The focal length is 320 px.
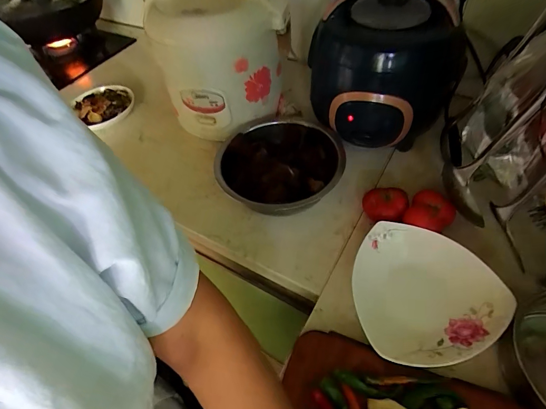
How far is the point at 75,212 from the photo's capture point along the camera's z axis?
16.0cm

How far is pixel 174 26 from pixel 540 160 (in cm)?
54.2

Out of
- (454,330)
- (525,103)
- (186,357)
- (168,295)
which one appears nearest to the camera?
(168,295)

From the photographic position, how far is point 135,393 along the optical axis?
19.2cm

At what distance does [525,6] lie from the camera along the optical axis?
63.8cm

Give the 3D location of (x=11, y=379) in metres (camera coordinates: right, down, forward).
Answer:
(-0.107, 0.071, 0.132)

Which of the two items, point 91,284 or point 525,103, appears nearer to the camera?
point 91,284

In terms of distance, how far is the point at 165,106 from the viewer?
3.554 ft

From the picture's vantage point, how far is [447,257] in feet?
1.512

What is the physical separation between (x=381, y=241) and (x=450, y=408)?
0.733ft

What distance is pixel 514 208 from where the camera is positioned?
1.367 ft

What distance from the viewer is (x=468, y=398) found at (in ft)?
1.173

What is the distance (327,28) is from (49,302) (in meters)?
0.553

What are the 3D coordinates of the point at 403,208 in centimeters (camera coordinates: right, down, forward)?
(20.7, 0.7, 51.3)

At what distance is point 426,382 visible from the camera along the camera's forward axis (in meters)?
0.371

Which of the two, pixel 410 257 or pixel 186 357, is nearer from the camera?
pixel 186 357

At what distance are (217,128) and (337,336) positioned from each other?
0.441 m

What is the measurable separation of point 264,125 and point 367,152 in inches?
7.98

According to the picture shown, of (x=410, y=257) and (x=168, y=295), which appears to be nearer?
(x=168, y=295)

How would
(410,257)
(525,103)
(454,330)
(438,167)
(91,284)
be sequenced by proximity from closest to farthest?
(91,284), (525,103), (454,330), (410,257), (438,167)

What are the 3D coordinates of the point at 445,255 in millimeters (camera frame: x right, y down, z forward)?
(245, 73, 462)

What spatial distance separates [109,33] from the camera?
3.441 ft

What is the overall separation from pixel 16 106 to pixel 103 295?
0.098m
